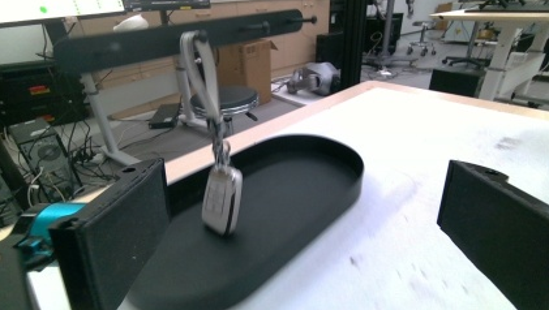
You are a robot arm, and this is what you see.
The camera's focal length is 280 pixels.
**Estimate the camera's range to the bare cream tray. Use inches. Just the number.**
Not in this picture

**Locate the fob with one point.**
(221, 197)

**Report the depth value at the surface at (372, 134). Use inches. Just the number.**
18.8

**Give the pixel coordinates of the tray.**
(312, 175)

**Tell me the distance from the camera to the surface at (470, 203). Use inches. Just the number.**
3.2

